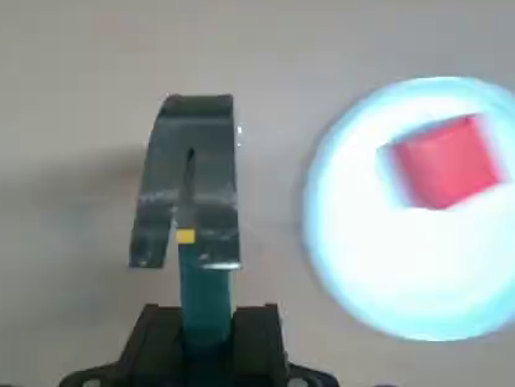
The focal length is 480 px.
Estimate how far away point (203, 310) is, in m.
0.12
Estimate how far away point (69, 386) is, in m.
0.10
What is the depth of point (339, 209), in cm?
33.4
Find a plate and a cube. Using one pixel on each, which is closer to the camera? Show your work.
Plate: pixel (425, 278), depth ~ 34.4 cm
Cube: pixel (445, 160), depth ~ 30.0 cm
Comparison: 30.0 < 34.4
Closer to the camera: cube
